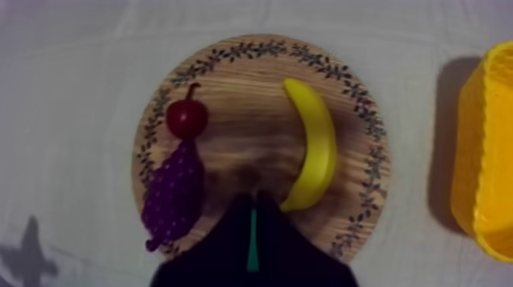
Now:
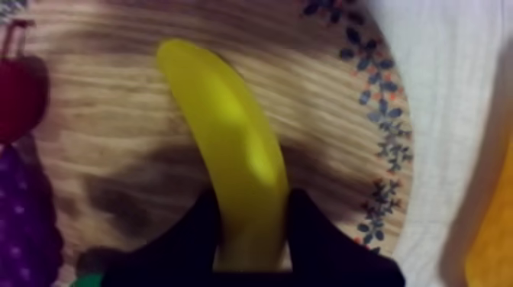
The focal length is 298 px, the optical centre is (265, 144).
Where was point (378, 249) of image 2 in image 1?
[379, 185]
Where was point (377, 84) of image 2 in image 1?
[361, 102]
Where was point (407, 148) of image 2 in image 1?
[382, 128]
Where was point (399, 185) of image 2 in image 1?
[382, 147]
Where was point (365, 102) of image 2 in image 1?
[357, 110]
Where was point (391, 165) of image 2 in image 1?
[375, 138]
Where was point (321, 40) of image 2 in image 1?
[333, 86]
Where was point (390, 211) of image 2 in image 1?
[380, 162]
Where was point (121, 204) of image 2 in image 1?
[246, 171]
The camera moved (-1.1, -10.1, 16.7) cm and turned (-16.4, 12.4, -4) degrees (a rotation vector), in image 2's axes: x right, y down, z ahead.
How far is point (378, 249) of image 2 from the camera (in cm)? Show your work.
In image 1: (379, 185)
Lens distortion: too large to triangulate
Depth ≈ 15.6 cm
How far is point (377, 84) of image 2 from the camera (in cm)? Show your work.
In image 1: (361, 102)
Lens distortion: too large to triangulate
Depth ≈ 13.6 cm
